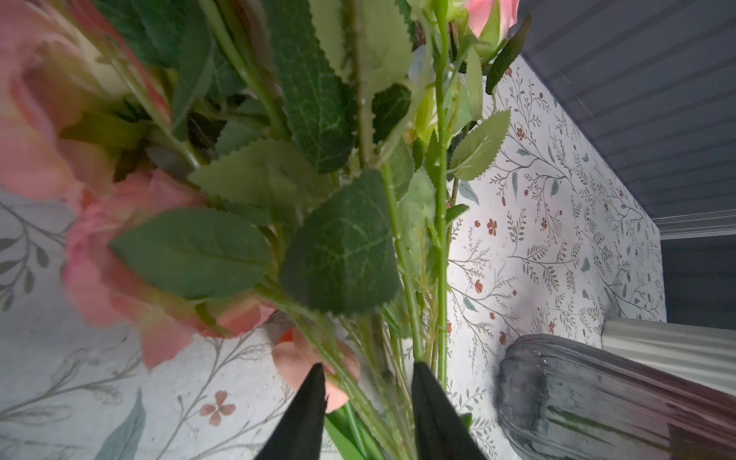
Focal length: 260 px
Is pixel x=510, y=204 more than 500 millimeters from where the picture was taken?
No
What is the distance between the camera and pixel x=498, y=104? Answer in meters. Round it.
0.29
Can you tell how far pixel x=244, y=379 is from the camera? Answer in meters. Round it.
0.13
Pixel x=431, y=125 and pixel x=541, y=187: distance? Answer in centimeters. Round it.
24
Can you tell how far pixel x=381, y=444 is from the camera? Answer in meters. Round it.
0.13
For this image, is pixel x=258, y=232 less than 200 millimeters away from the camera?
Yes
